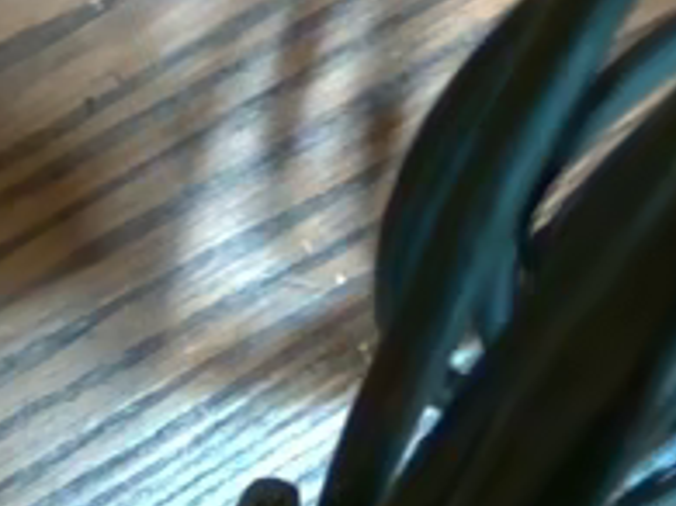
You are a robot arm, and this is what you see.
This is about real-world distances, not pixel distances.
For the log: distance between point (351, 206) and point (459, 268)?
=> 0.026 meters.
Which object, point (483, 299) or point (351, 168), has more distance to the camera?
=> Point (351, 168).
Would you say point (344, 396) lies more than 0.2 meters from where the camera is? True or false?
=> False.
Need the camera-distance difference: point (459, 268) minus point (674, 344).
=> 0.035 meters.
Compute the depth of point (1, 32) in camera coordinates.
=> 0.112 meters.
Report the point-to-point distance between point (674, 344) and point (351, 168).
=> 0.062 meters.
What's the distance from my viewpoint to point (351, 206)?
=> 0.129 meters.
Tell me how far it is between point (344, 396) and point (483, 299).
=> 0.033 meters.
